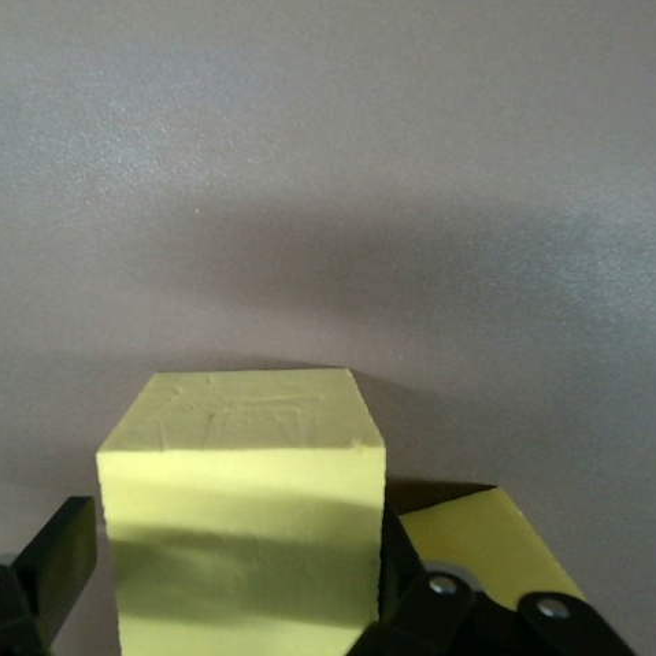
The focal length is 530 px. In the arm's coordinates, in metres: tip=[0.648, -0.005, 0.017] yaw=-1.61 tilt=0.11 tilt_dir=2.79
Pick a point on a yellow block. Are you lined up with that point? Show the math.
Yellow block: at (238, 451)
Going straight down, the gripper lands at: (229, 533)
Error right in the image ≈ 0.007 m
Error up in the image ≈ 0.044 m
Image right, in the arm's axes = (cos(yaw), sin(yaw)) = (cos(-1.61), sin(-1.61)) = (-0.039, -0.999)
Image up, in the arm's axes = (-sin(yaw), cos(yaw)) = (0.999, -0.039)
Move = error right * image right + error up * image up = 0.007 * (-0.039, -0.999) + 0.044 * (0.999, -0.039) = (0.044, -0.009) m
Target = tip + move = (0.648, -0.005) + (0.044, -0.009) = (0.692, -0.014) m
Distance to move = sqrt(0.044^2 + (-0.009)^2) = 0.045 m
Lined up (within 0.02 m)? 0.045 >= 0.02, so no
